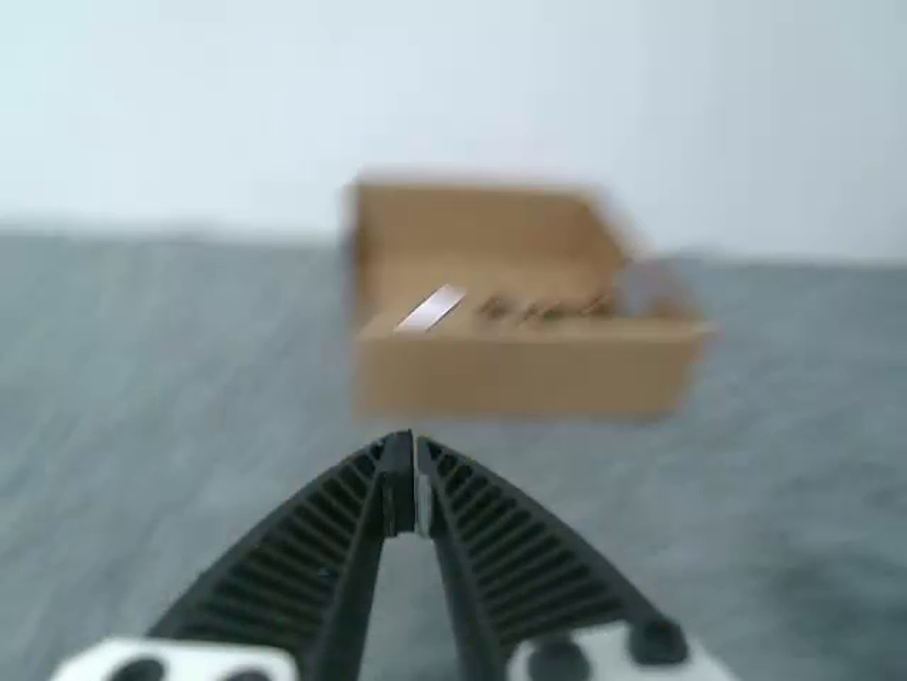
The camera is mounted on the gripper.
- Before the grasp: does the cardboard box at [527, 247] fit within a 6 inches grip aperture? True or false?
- false
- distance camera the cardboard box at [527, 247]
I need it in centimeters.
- 50.9 centimeters
